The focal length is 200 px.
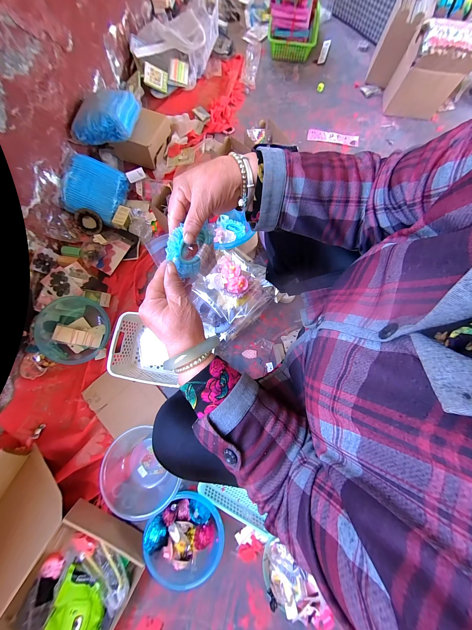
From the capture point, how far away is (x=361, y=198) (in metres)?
0.271

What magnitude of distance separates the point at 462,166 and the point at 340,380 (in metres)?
0.213

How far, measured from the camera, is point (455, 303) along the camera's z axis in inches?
4.84

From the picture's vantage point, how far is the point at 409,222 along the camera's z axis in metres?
0.232

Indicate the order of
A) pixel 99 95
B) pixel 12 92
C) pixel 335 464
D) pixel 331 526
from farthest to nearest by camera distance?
pixel 99 95
pixel 12 92
pixel 335 464
pixel 331 526

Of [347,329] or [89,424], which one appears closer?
[347,329]

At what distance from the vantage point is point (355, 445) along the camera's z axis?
173 mm

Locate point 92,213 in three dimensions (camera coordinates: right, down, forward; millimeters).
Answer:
(-544, -385, 767)

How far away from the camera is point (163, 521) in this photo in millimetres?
590

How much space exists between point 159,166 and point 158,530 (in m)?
1.278

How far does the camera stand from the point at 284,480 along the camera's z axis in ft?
0.729

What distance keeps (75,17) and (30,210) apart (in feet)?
2.386

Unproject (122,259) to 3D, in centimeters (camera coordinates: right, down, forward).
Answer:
(-45.4, -22.2, 80.8)

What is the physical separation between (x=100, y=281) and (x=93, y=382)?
0.374m

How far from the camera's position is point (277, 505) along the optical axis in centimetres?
21.7

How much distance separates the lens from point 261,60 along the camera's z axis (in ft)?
3.553

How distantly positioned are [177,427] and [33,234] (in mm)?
868

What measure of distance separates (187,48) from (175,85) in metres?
0.165

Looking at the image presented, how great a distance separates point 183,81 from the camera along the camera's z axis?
1013 mm

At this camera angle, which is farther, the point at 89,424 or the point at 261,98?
the point at 261,98

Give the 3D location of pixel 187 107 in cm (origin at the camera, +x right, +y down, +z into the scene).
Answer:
(-25.1, -107.2, 104.6)

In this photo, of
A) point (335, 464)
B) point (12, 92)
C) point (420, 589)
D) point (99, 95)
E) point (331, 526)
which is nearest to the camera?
point (420, 589)

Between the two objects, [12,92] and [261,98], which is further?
[261,98]
